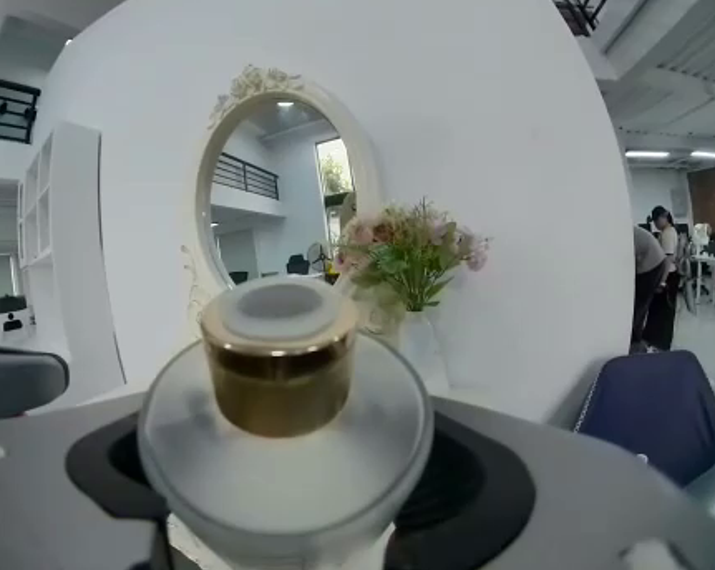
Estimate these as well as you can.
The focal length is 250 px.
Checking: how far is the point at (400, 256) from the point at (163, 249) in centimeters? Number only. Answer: 75.7
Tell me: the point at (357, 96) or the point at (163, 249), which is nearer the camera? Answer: point at (357, 96)
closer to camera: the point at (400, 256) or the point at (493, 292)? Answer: point at (400, 256)
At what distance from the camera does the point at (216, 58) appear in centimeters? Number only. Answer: 51.1
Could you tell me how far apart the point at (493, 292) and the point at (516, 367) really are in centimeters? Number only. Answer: 18.1
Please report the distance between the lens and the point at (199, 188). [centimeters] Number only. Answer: 57.6
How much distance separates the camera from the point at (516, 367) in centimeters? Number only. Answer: 53.4
